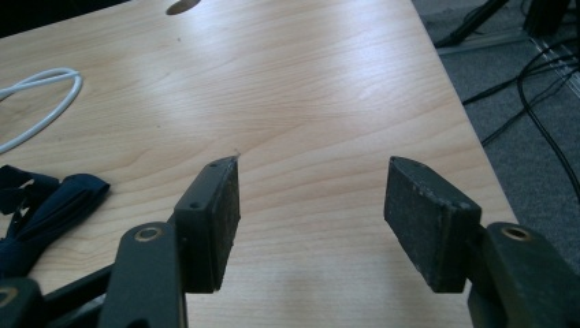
The surface at (357,60) and the surface at (81,193) sit about 19.9 cm from each other.
The surface at (244,197) lies at a distance from the surface at (326,14) of about 18.5 cm.
The surface at (244,197) lies at roughly 16.1 cm from the camera.
In this photo, of the surface at (437,133) and the surface at (164,99), the more distant one is the surface at (164,99).
From the lens, the surface at (357,60) is about 20.8 cm away.
Between the surface at (326,14) and the surface at (81,193), the one that comes first in depth is the surface at (81,193).
The camera's distance to the surface at (257,192) comes out to 16.0 cm.
